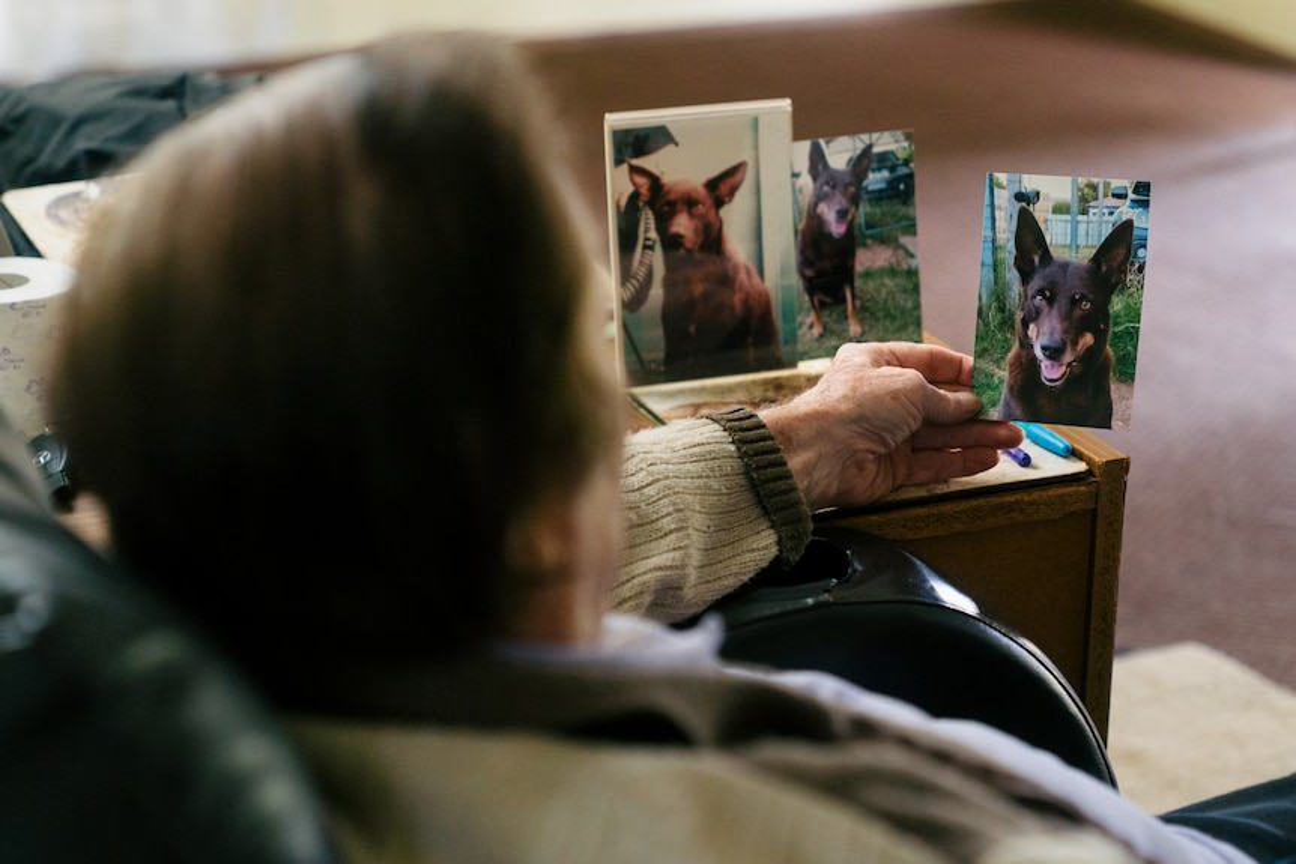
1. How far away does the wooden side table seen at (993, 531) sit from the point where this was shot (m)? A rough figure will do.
1.3 m.
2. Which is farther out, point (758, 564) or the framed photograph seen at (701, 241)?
The framed photograph seen at (701, 241).
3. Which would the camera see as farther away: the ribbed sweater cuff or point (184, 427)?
The ribbed sweater cuff.
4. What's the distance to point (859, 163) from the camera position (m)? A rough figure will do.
1.4 m.
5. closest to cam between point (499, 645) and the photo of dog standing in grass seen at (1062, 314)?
Point (499, 645).
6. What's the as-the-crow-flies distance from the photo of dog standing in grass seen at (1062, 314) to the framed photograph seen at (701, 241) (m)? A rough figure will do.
0.3 m.
